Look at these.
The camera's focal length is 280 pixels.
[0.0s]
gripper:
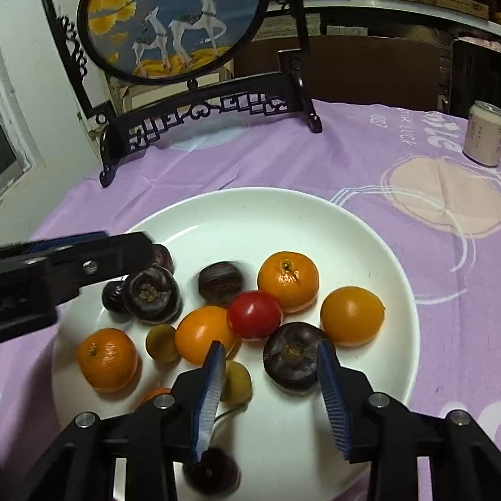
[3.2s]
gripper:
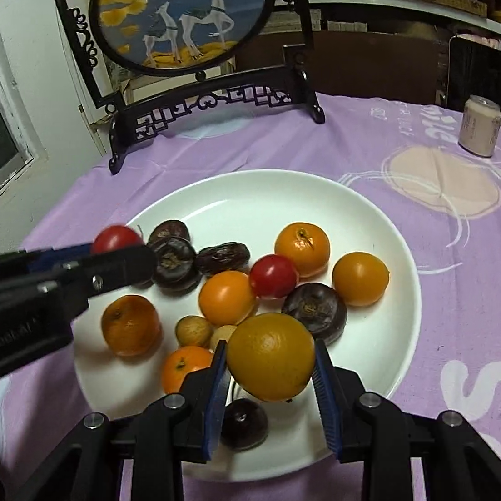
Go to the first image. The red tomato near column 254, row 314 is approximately 3.0 cm in width.
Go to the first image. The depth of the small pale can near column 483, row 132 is 26.8 cm.
